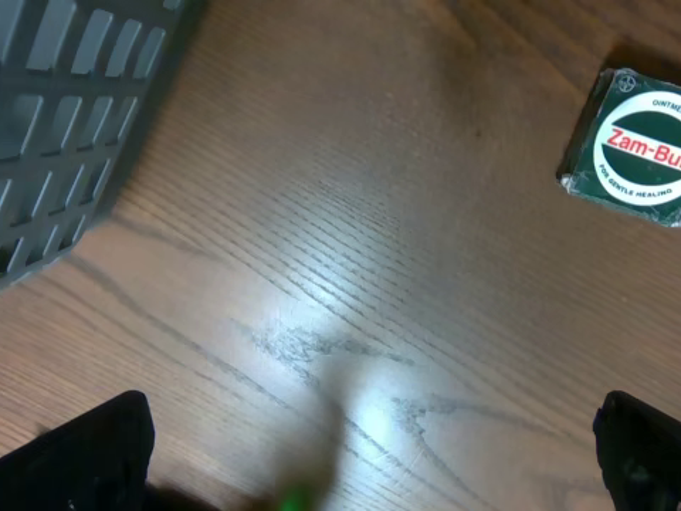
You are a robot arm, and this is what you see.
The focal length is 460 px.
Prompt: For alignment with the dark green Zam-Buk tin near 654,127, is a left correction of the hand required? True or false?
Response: False.

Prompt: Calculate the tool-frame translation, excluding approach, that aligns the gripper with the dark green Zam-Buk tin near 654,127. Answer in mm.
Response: Right 141 mm, up 30 mm.

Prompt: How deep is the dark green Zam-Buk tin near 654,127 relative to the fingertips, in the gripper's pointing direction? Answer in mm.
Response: Roughly 161 mm.

